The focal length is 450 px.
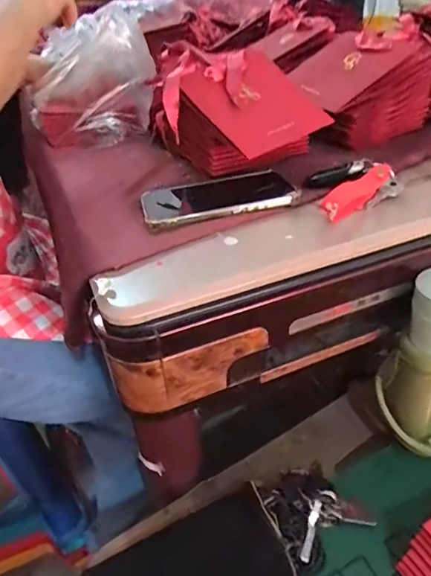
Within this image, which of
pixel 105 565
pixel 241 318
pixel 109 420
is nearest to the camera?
pixel 241 318

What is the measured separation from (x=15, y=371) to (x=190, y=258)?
0.31 m

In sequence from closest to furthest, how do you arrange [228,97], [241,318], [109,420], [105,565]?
[241,318] → [105,565] → [228,97] → [109,420]

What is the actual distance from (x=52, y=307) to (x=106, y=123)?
0.873 ft

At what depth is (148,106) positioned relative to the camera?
2.036ft

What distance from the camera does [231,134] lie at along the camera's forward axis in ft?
1.57

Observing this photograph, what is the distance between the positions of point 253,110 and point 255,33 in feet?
1.37

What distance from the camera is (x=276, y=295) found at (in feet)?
1.30

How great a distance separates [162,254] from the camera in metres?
0.41

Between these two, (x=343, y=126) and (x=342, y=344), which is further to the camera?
(x=343, y=126)

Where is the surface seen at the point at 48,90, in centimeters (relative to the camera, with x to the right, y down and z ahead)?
(-22.9, -27.1, 61.8)

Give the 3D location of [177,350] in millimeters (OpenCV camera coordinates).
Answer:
(-32, 52, 380)

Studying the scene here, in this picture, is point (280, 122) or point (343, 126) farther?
point (343, 126)

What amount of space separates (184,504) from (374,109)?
0.53 metres

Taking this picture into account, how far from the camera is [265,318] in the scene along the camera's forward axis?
1.319ft

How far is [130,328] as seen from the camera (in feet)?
1.19

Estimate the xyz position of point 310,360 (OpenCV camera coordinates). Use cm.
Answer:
(10.0, 7.6, 47.2)

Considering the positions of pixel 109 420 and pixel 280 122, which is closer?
pixel 280 122

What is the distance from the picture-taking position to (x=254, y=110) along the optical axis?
516 millimetres

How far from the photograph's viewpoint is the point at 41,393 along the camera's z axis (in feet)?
1.98

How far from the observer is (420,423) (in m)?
0.49

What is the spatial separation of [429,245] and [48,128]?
49.0cm

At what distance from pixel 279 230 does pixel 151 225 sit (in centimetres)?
12.4
